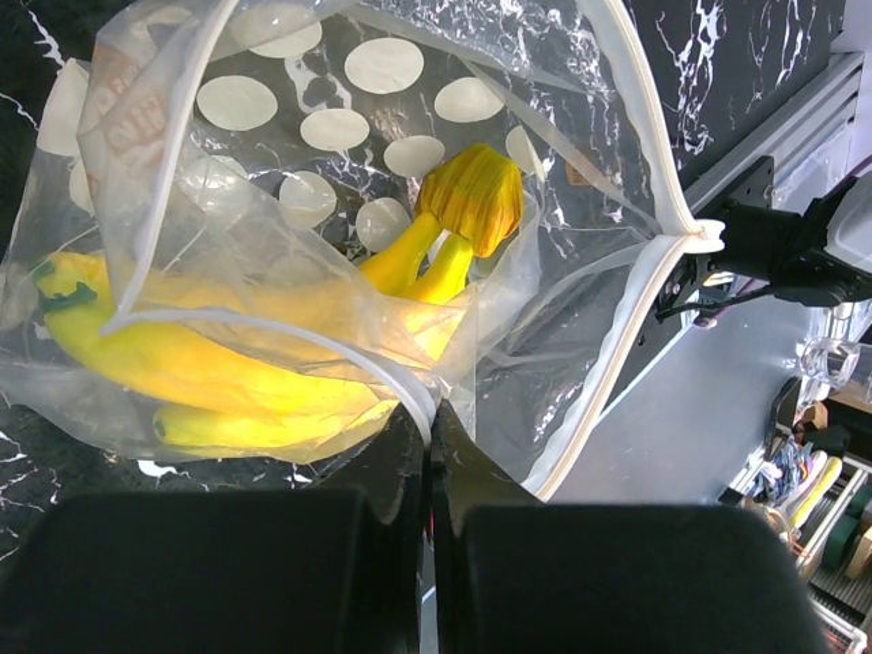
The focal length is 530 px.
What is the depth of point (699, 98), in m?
0.430
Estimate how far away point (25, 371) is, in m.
0.202
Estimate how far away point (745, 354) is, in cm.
66.4
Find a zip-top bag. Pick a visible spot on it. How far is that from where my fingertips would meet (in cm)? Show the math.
Where the fingertips would meet: at (431, 401), depth ~ 14.9 cm
Zip-top bag: at (341, 123), depth ~ 24.9 cm
Ahead = object depth - fingertip depth = 24.9 - 14.9 = 10.0 cm
Right of the fingertips ~ -4.4 cm
Down from the fingertips ~ -11.8 cm
Distance = sqrt(ahead**2 + right**2 + down**2) = sqrt(10.0**2 + (-4.4)**2 + (-11.8)**2) = 16.1 cm
